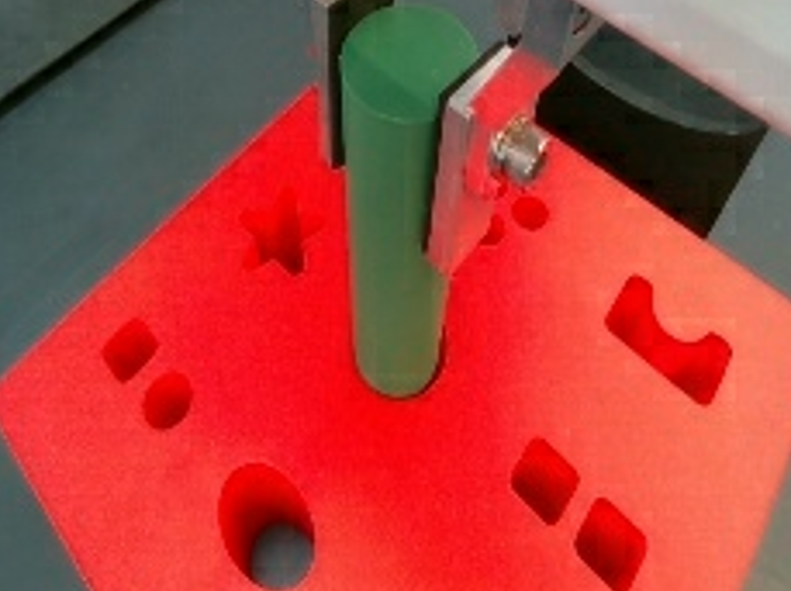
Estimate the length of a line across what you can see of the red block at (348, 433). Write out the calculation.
Real span ≈ 26.7 cm
Edge pixels: (18, 365), (766, 519)
Apparent span = √((766 - 18)² + (519 - 365)²) = 764 px
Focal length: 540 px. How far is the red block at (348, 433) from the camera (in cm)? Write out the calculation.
Depth = focal length × real span / apparent span = 540 × 26.7 / 764 = 18.9 cm
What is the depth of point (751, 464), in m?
0.180
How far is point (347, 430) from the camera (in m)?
0.191
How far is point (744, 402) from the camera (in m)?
0.190
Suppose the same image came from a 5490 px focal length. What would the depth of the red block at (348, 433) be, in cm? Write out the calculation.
Depth = focal length × real span / apparent span = 5490 × 26.7 / 764 = 191.9 cm
